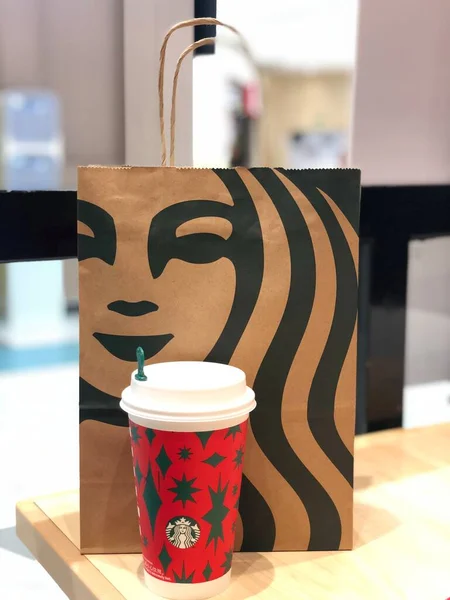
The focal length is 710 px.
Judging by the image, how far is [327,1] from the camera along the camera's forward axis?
1.12 meters

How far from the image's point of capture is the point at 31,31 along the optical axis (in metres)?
0.85

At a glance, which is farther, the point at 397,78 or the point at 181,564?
the point at 397,78

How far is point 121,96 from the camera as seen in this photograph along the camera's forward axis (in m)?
0.93

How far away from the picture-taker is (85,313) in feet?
2.17

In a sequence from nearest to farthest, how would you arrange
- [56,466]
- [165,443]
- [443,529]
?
1. [165,443]
2. [443,529]
3. [56,466]

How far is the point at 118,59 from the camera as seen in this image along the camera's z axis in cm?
92

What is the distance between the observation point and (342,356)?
0.69m

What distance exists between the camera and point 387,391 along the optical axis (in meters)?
1.19

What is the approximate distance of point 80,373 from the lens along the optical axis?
2.18 ft

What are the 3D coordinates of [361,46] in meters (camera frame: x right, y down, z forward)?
(0.22, -0.40, 1.13)

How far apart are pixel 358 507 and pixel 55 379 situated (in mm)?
607

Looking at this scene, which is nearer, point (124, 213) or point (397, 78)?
point (124, 213)

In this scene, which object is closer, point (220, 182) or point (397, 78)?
point (220, 182)

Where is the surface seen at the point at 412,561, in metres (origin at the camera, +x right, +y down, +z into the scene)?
(0.18, 0.26, 0.70)

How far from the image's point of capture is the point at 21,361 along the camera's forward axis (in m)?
1.94

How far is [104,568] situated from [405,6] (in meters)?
0.97

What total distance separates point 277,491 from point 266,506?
0.02 meters

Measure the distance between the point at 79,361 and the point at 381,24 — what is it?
789 mm

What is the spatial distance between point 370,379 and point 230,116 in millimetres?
491

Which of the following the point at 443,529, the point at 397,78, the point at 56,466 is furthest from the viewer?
the point at 397,78

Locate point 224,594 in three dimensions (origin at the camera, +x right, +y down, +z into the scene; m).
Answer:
(0.00, 0.26, 0.63)

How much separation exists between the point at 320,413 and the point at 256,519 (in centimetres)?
12
